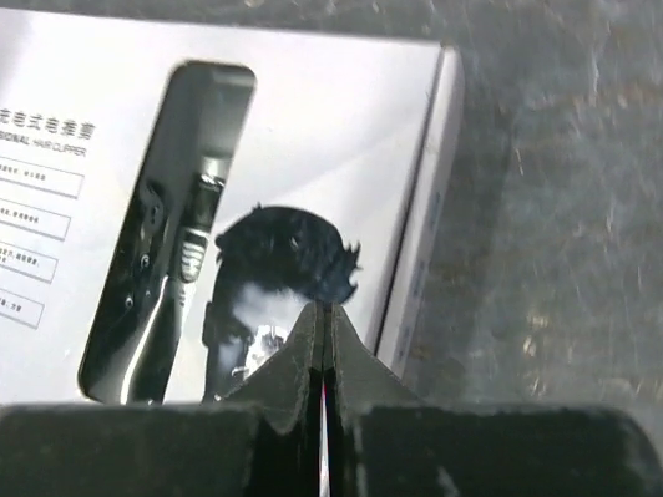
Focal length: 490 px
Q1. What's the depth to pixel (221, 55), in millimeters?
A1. 213 millimeters.

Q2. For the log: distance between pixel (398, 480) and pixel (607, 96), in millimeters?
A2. 236 millimeters.

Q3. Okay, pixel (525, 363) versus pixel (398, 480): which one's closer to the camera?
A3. Pixel (398, 480).

